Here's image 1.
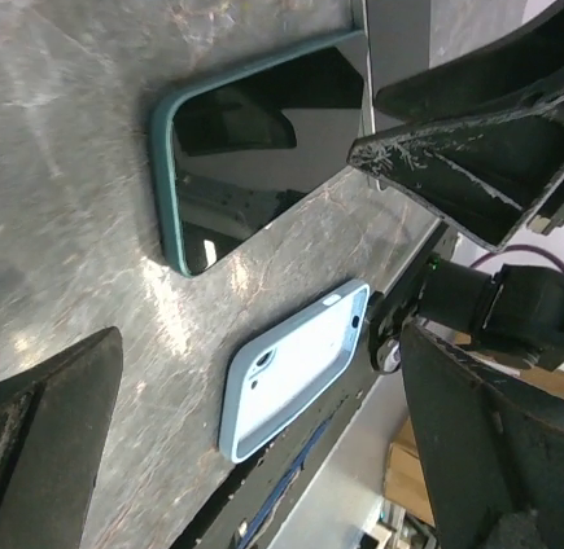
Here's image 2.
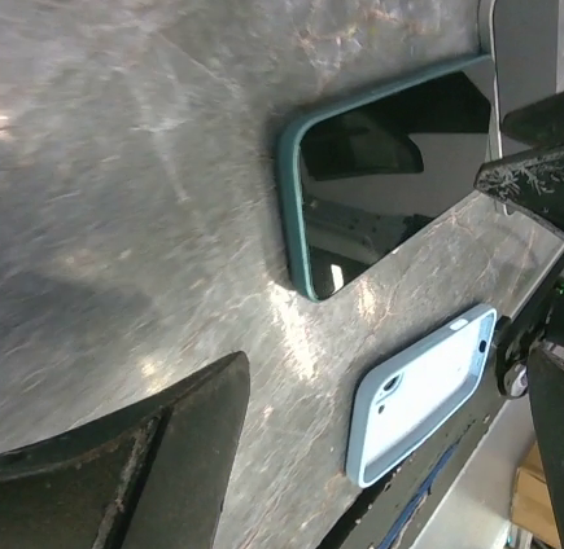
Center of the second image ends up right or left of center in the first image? left
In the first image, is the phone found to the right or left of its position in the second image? left
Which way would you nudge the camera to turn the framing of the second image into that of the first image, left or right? right
